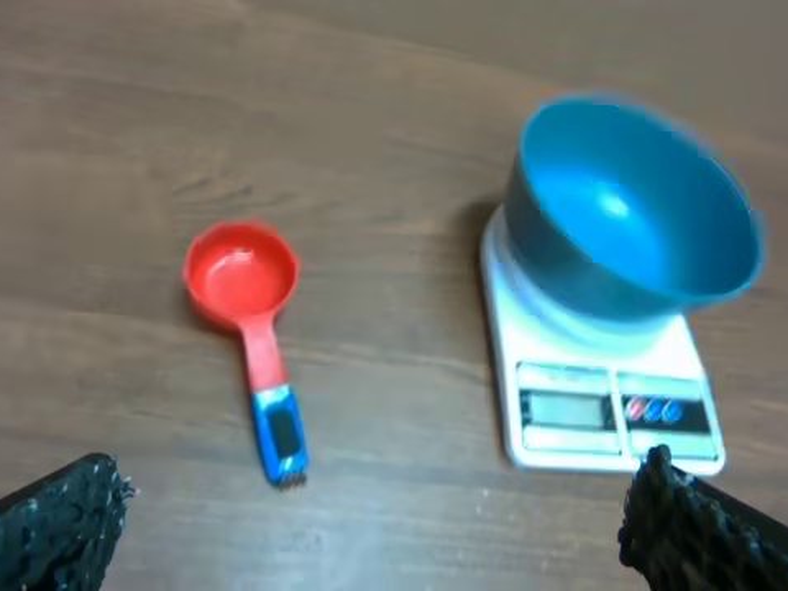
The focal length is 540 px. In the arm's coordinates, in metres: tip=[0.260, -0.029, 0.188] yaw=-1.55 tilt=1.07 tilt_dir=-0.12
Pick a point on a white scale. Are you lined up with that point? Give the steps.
White scale: at (603, 380)
Where the gripper would land, going straight down: (272, 589)
Offset right in the image ≈ 0.195 m
Offset up in the image ≈ 0.125 m
Image right, in the arm's axes = (cos(yaw), sin(yaw)) = (cos(-1.55), sin(-1.55)) = (0.021, -1.000)
Image up, in the arm's axes = (-sin(yaw), cos(yaw)) = (1.000, 0.021)
Move = offset right × image right + offset up × image up = 0.195 × (0.021, -1.000) + 0.125 × (1.000, 0.021) = (0.129, -0.192) m
New position = tip + move = (0.260, -0.029) + (0.129, -0.192) = (0.389, -0.221) m
Distance to move = √(0.129² + (-0.192)²) = 0.231 m
Lined up (within 0.02 m)? 0.231 ≥ 0.02, so no
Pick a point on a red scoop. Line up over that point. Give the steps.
Red scoop: at (242, 261)
Where the gripper would land, going straight down: (272, 589)
Offset right in the image ≈ -0.042 m
Offset up in the image ≈ 0.177 m
Image right, in the arm's axes = (cos(yaw), sin(yaw)) = (cos(-1.55), sin(-1.55)) = (0.021, -1.000)
Image up, in the arm's axes = (-sin(yaw), cos(yaw)) = (1.000, 0.021)
Move = offset right × image right + offset up × image up = -0.042 × (0.021, -1.000) + 0.177 × (1.000, 0.021) = (0.176, 0.046) m
New position = tip + move = (0.260, -0.029) + (0.176, 0.046) = (0.436, 0.017) m
Distance to move = √(0.176² + 0.046²) = 0.182 m
Lined up already (within 0.02 m)? 0.182 ≥ 0.02, so no
